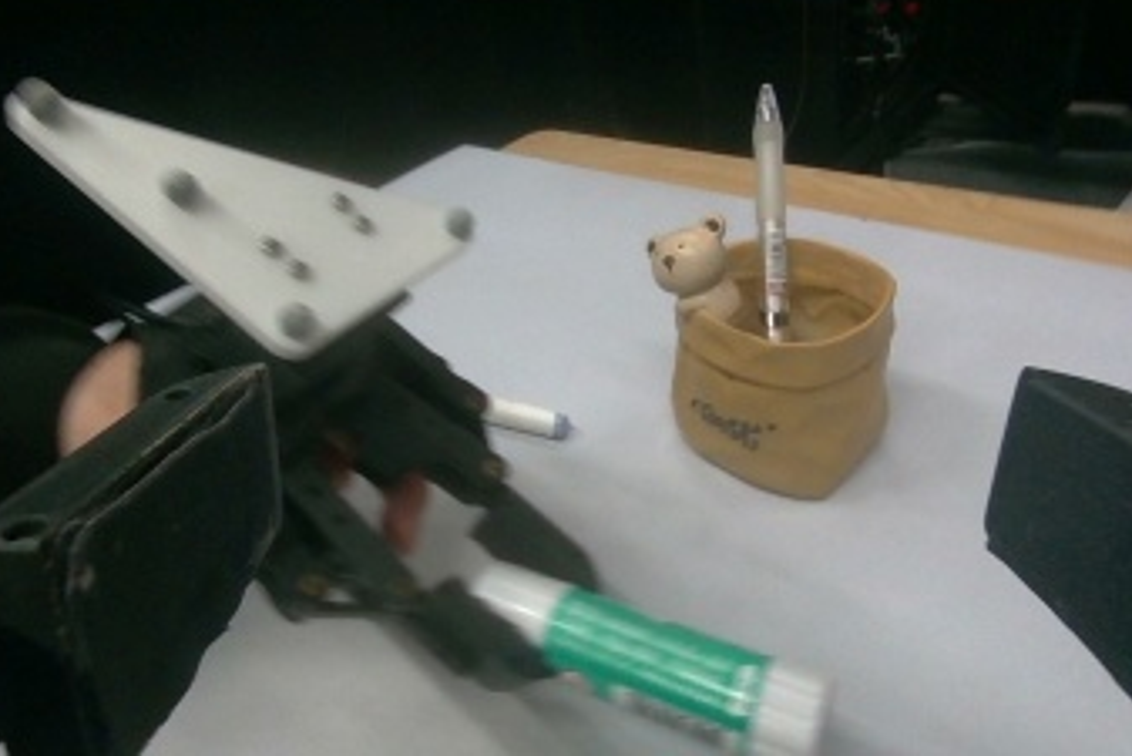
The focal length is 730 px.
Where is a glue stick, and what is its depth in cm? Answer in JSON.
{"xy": [693, 680], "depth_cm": 17.6}
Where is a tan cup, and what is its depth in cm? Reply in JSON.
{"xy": [777, 401], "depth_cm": 25.6}
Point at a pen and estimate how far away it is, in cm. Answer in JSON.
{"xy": [767, 136], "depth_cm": 28.1}
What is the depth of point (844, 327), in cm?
29.4
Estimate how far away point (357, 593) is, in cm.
18.5
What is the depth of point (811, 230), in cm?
44.8
